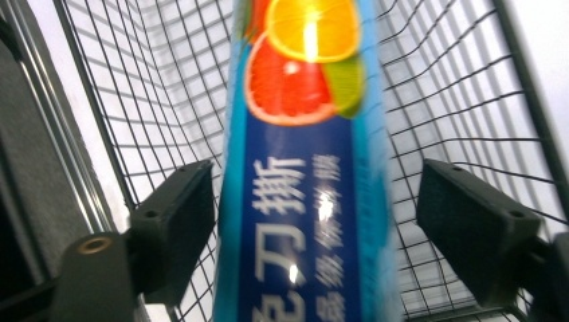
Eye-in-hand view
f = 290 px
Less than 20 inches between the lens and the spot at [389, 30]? Yes
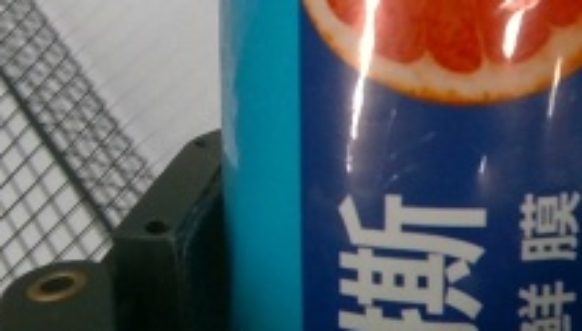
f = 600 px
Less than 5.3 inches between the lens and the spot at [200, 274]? Yes
